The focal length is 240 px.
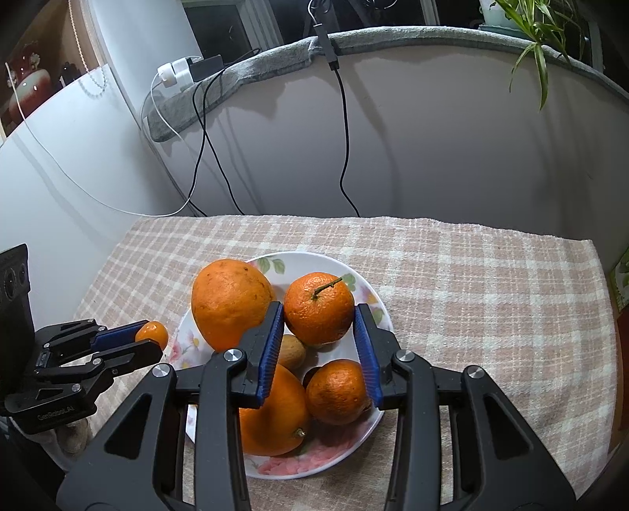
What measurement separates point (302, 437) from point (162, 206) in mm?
618

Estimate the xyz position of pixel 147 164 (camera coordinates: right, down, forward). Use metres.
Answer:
(-0.419, -0.209, 0.466)

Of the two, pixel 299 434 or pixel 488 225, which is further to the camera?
pixel 488 225

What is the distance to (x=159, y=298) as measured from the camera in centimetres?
26.2

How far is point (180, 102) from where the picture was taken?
0.347 meters

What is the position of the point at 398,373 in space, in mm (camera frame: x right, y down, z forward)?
(28, 42, 71)

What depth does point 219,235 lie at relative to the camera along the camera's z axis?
12.24 inches

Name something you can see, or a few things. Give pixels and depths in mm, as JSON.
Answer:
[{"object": "pink-and-cream checked cloth", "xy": [471, 275], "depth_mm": 179}]

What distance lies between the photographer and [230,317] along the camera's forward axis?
0.133 meters

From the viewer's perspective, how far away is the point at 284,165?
0.418 meters

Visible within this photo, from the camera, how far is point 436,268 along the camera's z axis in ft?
0.638

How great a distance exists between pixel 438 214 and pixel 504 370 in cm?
31.5

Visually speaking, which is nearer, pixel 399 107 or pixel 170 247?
pixel 399 107

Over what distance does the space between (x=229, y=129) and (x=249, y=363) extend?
42.7cm

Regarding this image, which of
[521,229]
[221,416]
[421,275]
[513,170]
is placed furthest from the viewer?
[521,229]

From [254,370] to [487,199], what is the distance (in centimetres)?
41.4

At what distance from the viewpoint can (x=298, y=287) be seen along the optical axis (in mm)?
118

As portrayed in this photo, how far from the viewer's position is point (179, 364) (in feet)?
0.532
